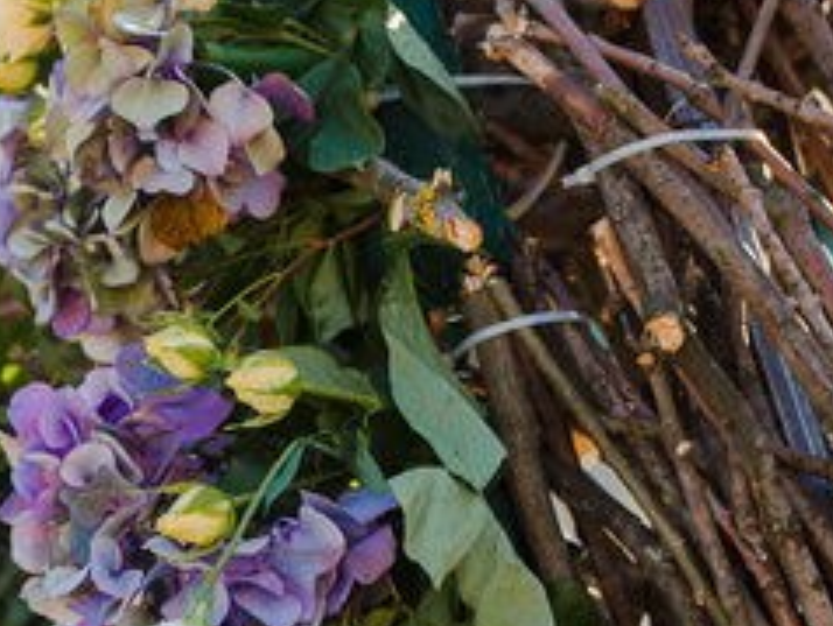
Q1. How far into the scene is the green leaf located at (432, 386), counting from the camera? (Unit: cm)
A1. 113.2 centimeters

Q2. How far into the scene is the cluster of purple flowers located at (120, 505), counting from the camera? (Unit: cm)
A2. 113.1 centimeters

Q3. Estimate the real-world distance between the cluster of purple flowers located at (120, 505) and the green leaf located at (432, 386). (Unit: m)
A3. 0.146 meters

